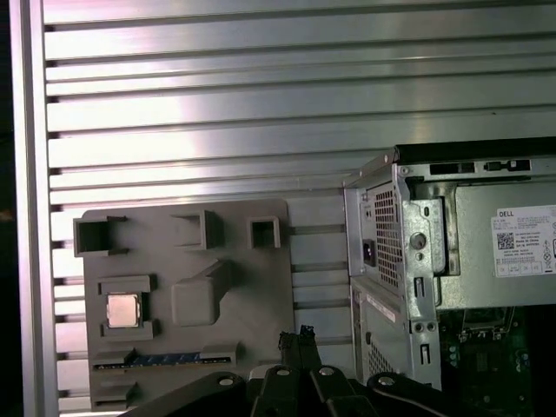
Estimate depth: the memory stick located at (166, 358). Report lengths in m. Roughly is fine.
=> 0.35 m
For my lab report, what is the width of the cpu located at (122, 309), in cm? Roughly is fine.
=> 3 cm
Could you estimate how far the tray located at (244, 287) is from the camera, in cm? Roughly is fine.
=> 36 cm
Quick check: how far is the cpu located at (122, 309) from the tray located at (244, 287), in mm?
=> 125 mm
